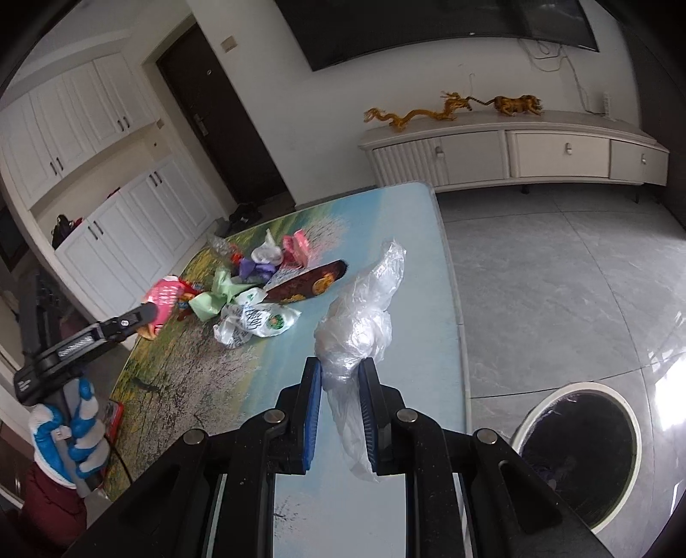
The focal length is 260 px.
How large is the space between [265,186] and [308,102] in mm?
1263

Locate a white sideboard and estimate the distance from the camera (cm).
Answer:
[515, 150], 79.4 cm

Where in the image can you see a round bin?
[579, 455]

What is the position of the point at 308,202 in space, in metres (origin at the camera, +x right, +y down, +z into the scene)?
(-0.194, -0.619, 1.605)

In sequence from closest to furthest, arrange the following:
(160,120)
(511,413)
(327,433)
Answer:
1. (327,433)
2. (511,413)
3. (160,120)

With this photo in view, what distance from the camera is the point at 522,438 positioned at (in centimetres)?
25.4

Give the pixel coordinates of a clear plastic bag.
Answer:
[365,318]

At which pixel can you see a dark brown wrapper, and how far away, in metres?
[309, 286], 0.292 metres

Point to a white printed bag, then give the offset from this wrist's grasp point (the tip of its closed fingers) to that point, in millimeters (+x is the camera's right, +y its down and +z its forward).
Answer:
[257, 322], offset (-85, -12, 136)

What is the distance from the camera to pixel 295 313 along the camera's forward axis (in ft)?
0.943

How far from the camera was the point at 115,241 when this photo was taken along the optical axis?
1.369m

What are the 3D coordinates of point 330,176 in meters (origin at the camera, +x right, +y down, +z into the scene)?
(-0.047, -0.715, 1.422)

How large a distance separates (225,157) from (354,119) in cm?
153.6

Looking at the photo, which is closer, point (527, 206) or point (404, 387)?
point (404, 387)

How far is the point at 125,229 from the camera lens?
1449 millimetres

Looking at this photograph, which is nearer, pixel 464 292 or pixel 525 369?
pixel 525 369

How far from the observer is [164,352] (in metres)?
0.361

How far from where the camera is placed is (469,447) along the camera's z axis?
6.5 cm

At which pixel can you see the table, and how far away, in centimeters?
(407, 223), 33.3 centimeters

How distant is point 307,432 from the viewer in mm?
73

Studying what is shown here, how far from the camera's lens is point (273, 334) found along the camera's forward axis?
0.278 meters

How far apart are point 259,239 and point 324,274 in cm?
26.3

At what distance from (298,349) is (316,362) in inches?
5.76
